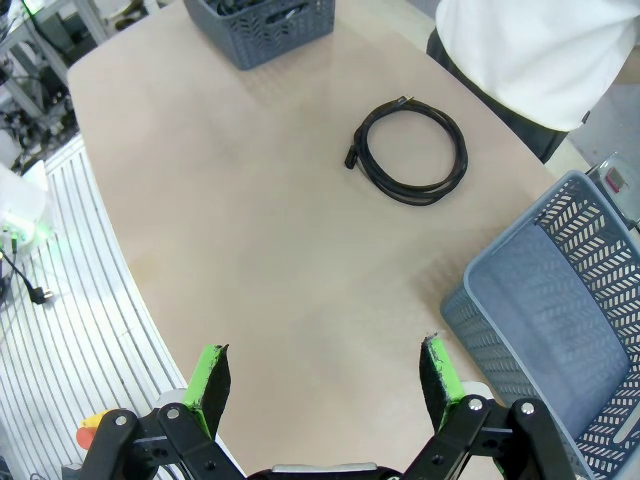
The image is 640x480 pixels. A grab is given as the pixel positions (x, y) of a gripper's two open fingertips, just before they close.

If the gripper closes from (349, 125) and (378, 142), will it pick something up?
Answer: Yes

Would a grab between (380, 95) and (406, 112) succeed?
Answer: No

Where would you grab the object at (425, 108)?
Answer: [[447, 160], [471, 169]]

